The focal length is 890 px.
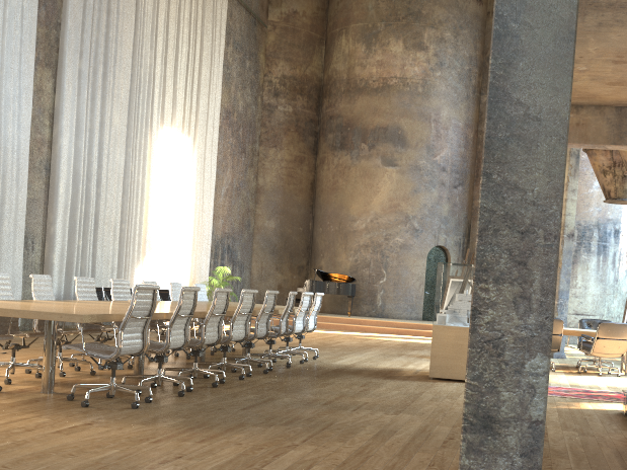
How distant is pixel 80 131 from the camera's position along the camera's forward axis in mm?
16808

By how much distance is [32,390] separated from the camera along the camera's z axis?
8055 millimetres

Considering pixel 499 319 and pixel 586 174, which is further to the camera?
pixel 586 174

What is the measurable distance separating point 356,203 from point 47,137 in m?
12.1

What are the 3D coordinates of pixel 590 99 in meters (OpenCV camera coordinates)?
(3.68, -1.80, 11.83)

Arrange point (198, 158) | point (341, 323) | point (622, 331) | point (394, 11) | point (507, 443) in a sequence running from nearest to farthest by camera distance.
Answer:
point (507, 443) → point (622, 331) → point (198, 158) → point (341, 323) → point (394, 11)

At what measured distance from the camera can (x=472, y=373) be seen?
4736mm

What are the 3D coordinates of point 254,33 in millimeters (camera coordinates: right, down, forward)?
(-1660, -5768, 26725)

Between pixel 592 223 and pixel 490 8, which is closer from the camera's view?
pixel 592 223

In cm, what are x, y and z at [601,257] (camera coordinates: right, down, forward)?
(818, 63, 2487)

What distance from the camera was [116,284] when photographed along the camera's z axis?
11.3 meters

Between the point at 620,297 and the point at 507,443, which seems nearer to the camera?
the point at 507,443

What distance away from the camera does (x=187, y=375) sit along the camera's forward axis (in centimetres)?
1013

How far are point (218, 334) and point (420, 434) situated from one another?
329cm

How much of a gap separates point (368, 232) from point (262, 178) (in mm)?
3735

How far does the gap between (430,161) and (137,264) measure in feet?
34.6

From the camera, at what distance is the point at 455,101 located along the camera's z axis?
2688 cm

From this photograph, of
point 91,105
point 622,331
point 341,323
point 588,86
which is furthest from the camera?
point 341,323

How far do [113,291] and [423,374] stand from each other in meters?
4.29

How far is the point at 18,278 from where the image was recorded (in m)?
15.1

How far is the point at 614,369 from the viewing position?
555 inches

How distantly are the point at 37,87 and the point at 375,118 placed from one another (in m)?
12.7

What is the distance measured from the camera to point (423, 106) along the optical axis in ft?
87.0
